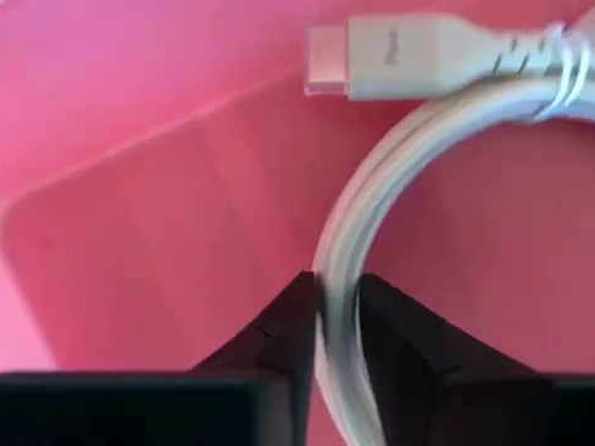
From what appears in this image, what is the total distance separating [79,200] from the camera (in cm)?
12.8

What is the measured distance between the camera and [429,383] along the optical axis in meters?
0.064

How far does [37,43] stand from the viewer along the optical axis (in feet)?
0.410

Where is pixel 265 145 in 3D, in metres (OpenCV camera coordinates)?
(-0.009, -0.023, 0.121)

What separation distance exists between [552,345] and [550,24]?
0.094 metres

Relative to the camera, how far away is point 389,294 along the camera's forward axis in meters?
0.090

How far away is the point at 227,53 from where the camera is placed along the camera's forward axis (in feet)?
0.395

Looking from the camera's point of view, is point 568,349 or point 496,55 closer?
point 496,55

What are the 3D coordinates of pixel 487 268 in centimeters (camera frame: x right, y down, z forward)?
(5.7, 1.4, 12.0)

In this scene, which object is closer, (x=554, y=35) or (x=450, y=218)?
(x=554, y=35)

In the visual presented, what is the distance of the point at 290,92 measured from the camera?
11.9 centimetres

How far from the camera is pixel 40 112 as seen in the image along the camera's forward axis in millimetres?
128

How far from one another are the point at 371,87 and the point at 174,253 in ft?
0.258

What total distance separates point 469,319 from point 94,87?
137 millimetres

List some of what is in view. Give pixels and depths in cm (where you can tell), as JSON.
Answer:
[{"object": "pink bin", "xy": [117, 212], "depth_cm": 12.8}, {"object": "coiled white USB cable", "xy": [490, 112]}]

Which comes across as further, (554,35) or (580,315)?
(580,315)

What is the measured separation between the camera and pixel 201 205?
0.126 meters

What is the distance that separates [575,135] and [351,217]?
7.1 centimetres
